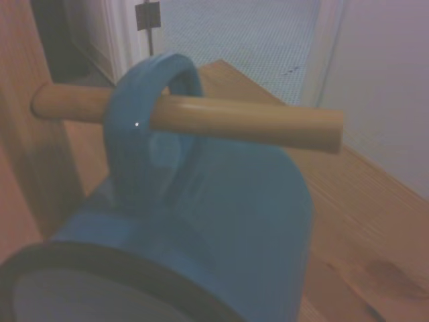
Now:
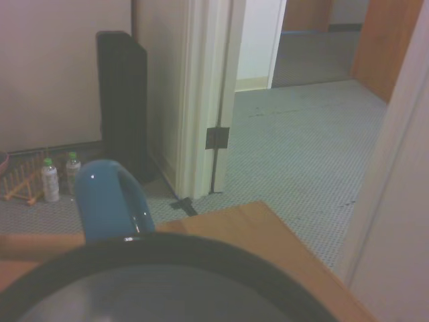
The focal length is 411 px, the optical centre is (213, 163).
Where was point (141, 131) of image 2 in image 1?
[62, 19]
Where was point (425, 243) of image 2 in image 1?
[383, 83]
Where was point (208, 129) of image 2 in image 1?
[136, 7]
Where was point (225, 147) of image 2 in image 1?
[158, 25]
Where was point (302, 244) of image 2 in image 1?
[272, 96]
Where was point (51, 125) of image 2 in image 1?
out of view
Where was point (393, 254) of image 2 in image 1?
[350, 101]
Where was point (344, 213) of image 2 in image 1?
[287, 80]
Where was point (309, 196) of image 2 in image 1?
[252, 68]
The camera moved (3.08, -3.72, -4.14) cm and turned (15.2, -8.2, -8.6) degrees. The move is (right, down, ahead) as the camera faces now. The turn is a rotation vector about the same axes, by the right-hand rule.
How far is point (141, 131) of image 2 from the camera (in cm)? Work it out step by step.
In image 1: (62, 19)
Lens distortion: small
Without the rotation = (62, 19) rotated by (-15.2, 8.2, 8.6) degrees = (146, 122)
Parallax in y = 122 - 131 = -9 px, too small to triangulate
Estimated depth ~ 195.3 cm
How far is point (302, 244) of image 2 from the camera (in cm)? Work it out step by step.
In image 1: (272, 96)
Lens distortion: small
Without the rotation = (272, 96) rotated by (-15.2, 8.2, 8.6) degrees = (335, 220)
Parallax in x = 335 - 302 = 33 px
Pixels from centre = 335 - 213 = 122 px
Depth = (focal length * move right - pixels from centre * move ahead) / parallax = (411 * 3.08 - 122 * (-4.14)) / 33 = (1265.88 - (-505.08)) / 33 = 1770.96 / 33 = 53.7 cm
